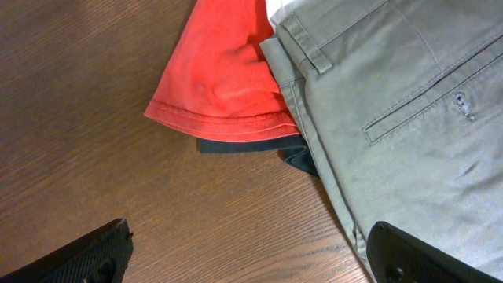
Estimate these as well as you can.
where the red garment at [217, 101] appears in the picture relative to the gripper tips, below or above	above
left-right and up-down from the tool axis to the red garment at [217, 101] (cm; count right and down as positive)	[-2.8, -1.1]
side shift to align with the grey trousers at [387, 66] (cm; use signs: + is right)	10.0
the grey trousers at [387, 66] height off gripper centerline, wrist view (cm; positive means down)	-4.4
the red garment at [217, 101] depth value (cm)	21.8
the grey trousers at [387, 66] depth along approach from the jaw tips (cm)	12.0
